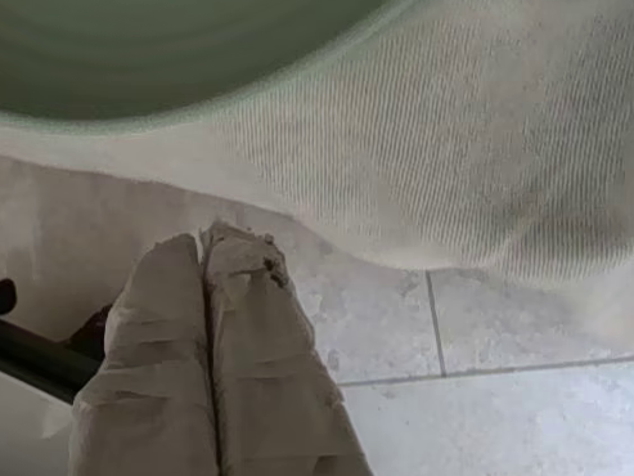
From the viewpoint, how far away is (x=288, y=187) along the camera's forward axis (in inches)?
7.10

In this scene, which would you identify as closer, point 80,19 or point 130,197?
point 80,19

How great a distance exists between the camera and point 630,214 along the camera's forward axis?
16.6 cm

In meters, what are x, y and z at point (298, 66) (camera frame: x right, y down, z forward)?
(-0.004, -0.030, 0.151)

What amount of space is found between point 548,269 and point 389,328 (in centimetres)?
47.8

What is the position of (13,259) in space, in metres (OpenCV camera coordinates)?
(-0.288, 0.019, 0.748)

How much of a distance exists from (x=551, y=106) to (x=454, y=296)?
48.2cm

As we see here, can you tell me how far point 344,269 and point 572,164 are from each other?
495mm

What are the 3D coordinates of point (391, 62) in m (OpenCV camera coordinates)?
(0.013, -0.033, 0.164)

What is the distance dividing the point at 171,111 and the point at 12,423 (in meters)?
0.365

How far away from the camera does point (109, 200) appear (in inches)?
28.26

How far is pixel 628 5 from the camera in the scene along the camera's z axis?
0.510 ft

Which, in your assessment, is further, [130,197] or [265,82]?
[130,197]

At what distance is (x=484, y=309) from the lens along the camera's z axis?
0.631 m

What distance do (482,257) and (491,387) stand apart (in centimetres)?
47.5

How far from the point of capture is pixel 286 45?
0.547 feet

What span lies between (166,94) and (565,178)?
3.08 inches

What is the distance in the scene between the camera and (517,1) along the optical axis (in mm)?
158

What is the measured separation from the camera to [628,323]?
0.616ft

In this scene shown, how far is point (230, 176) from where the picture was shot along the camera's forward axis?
0.607 feet
